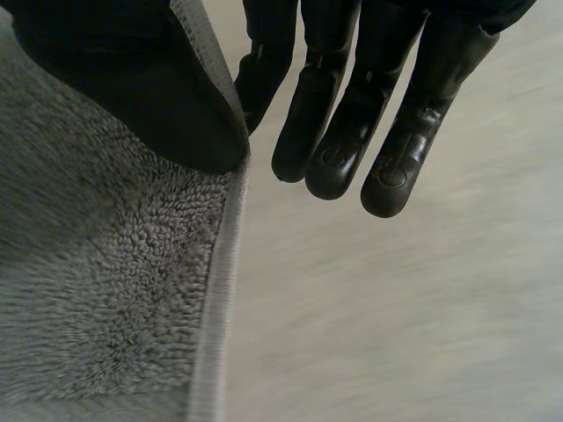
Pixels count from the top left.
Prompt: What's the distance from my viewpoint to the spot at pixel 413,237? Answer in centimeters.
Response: 53.7 cm

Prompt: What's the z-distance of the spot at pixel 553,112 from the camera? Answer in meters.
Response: 0.535 m

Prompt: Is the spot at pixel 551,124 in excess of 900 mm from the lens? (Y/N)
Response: N

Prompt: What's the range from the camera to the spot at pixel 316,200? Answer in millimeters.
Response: 546 mm

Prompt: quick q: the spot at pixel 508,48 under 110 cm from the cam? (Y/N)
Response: Y

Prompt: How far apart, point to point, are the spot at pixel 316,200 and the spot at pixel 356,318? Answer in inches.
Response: 7.7 in

